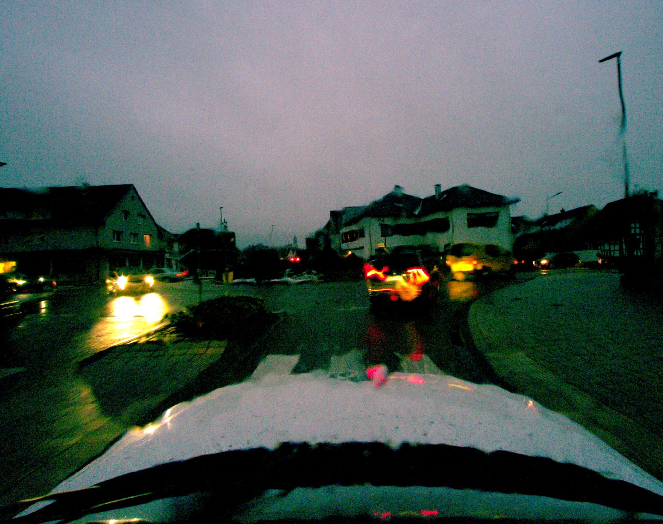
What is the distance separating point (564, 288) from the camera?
9.52 m

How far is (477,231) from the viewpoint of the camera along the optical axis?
35.6 m

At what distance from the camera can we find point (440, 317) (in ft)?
24.5

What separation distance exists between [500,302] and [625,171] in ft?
25.8

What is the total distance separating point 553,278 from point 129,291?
2059cm

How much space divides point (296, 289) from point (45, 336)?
8767mm

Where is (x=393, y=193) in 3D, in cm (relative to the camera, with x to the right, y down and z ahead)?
(1047, -1111, 5007)

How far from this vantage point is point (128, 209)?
41.8 metres

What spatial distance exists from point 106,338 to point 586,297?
1142cm

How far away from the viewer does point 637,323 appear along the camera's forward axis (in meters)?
5.01

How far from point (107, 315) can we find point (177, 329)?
4653mm

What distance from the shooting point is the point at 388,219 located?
4252 centimetres

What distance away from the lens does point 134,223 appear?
4288 centimetres

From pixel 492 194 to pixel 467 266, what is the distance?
2550 cm

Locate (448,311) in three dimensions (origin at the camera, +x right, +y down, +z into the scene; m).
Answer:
(3.13, 1.29, 8.02)

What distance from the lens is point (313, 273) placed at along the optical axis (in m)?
19.5

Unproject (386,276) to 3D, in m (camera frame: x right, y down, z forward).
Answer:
(1.60, 0.40, 8.64)

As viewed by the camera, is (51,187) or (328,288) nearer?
(328,288)

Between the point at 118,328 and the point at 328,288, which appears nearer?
the point at 118,328

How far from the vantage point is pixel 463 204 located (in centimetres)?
3531

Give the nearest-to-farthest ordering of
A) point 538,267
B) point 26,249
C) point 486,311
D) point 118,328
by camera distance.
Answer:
point 486,311
point 118,328
point 538,267
point 26,249

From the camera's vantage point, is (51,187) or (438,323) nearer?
(438,323)

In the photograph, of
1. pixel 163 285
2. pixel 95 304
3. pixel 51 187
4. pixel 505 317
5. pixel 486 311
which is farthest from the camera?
pixel 51 187
